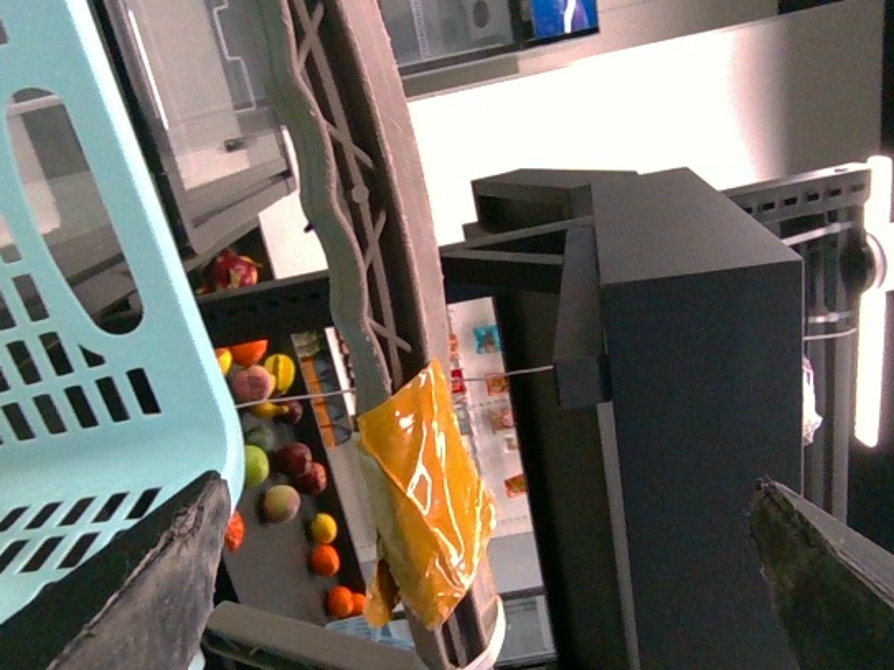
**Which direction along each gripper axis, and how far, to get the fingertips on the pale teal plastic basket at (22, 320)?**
Left: 7.5 in, down: 2.4 in and forward: 7.2 in

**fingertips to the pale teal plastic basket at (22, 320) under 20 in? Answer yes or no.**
Yes

